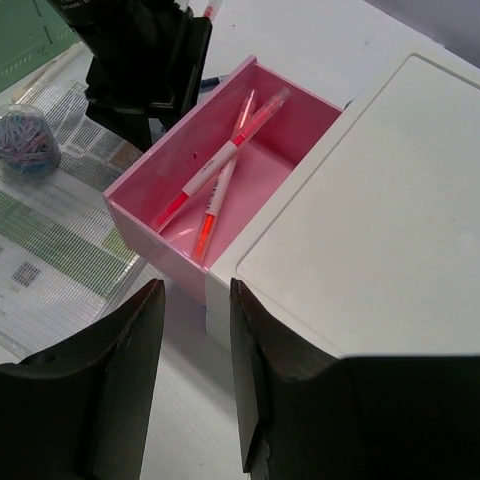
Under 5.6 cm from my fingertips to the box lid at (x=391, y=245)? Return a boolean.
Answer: False
